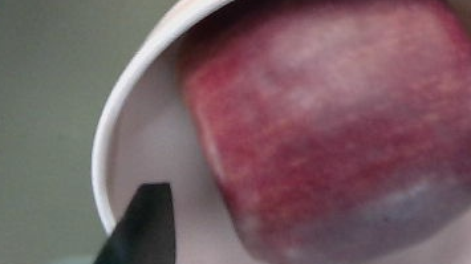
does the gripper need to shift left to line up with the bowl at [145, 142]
Yes.
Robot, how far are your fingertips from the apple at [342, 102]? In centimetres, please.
About 3.4 cm.
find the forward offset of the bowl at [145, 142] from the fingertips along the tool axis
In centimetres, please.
About 1.1 cm.
